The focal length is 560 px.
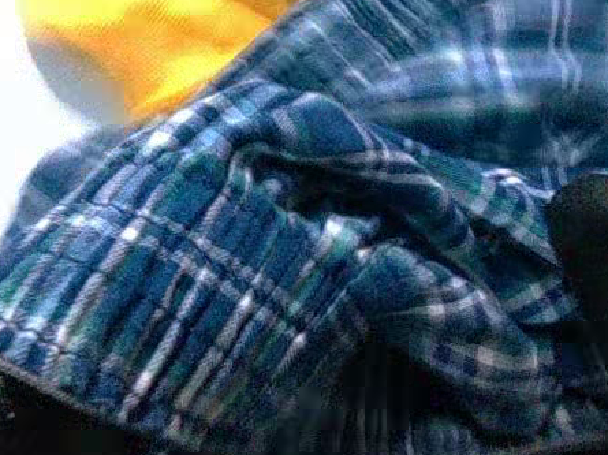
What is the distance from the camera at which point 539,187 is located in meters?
0.101

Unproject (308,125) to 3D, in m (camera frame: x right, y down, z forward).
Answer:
(0.001, -0.014, 0.078)

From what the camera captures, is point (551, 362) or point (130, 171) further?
point (551, 362)

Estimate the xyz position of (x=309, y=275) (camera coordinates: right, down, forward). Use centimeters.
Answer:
(0.1, 0.6, 7.4)

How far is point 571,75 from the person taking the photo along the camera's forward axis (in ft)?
0.355

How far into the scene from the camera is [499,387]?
9.1cm

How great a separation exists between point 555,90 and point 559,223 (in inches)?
1.43

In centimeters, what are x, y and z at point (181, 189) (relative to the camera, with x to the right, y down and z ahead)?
(-1.5, -0.5, 6.8)

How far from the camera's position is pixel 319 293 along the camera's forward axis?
0.075 meters

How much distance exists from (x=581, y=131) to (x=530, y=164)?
1.3cm

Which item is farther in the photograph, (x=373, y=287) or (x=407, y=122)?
(x=407, y=122)

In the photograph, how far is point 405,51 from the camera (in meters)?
0.111

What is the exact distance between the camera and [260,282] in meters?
0.070

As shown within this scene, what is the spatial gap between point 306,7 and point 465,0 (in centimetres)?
3.4

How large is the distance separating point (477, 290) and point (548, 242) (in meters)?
0.017

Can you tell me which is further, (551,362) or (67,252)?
(551,362)

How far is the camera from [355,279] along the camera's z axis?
79 mm

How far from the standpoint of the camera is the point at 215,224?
0.068m

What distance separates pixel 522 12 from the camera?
114mm
